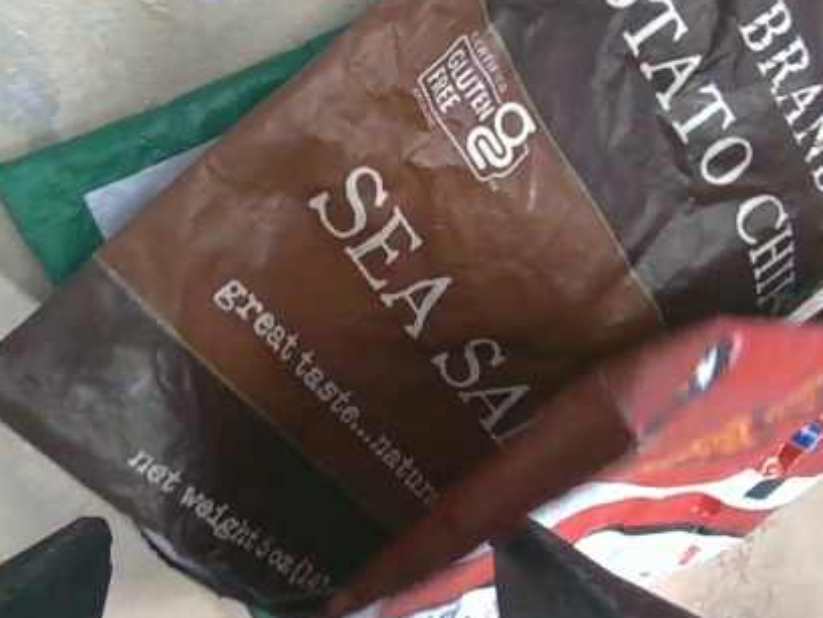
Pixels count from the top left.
Input: Splitting the photo down the middle, which half would be wrong to throw away if the green packet near [67, 194] is needed, right or left? Answer in JSON.
Output: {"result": "left"}
Input: Would turning the camera left reduce the error in centring the dark brown chip bag near [618, 127]? Answer in JSON.
Output: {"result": "no"}
Input: Once the photo is flipped top to bottom, which side of the frame holds the dark brown chip bag near [618, 127], left or right? Answer in JSON.
Output: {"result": "right"}
